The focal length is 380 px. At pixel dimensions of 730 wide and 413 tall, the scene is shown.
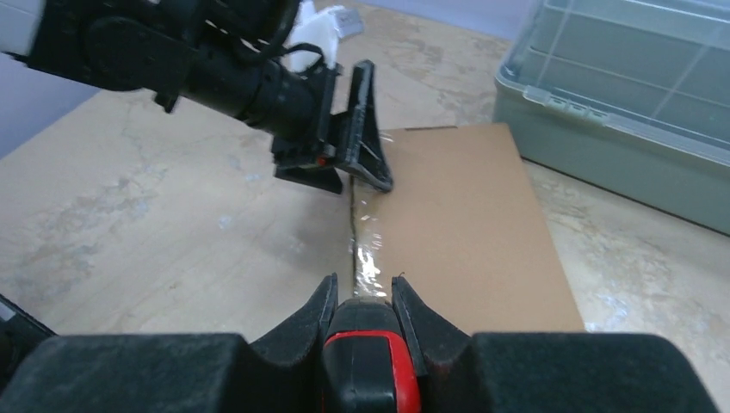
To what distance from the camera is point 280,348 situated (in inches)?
2.98

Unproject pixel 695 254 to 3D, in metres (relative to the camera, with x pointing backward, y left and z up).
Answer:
(-0.403, -0.353, -0.046)

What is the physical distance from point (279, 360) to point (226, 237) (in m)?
0.387

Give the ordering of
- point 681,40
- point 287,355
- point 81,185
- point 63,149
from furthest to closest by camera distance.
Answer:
point 63,149
point 81,185
point 681,40
point 287,355

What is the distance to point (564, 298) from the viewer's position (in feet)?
1.047

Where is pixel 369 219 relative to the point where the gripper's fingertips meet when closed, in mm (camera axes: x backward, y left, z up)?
(-214, 0, 18)

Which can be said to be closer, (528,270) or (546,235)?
(528,270)

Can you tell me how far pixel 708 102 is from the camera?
1.062ft

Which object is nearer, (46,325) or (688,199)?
(46,325)

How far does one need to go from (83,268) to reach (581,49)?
558mm

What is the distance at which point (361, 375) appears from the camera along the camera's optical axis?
2.93 inches

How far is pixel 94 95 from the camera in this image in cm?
58.4

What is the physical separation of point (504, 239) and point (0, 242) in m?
0.554

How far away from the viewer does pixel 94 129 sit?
0.527 meters

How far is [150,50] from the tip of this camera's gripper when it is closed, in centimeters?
18.5

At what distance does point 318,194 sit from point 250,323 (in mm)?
168

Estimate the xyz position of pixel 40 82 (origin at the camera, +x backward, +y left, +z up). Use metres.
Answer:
(-0.524, 0.470, 0.184)

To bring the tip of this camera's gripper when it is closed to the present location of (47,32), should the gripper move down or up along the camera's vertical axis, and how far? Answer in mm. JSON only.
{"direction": "up", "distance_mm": 115}

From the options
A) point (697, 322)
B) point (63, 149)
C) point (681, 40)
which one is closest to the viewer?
point (681, 40)

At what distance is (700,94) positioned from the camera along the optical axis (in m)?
0.323

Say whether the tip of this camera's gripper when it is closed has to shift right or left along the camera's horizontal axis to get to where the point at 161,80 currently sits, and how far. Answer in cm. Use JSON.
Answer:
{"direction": "left", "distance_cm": 12.7}

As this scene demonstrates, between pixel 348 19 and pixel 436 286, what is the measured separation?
0.851 ft

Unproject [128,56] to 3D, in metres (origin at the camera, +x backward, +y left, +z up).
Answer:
(-0.209, 0.137, 0.088)

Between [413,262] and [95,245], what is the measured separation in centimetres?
36.0

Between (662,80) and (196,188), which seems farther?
(196,188)

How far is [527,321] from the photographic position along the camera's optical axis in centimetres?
30.6

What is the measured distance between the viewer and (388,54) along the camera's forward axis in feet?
2.039
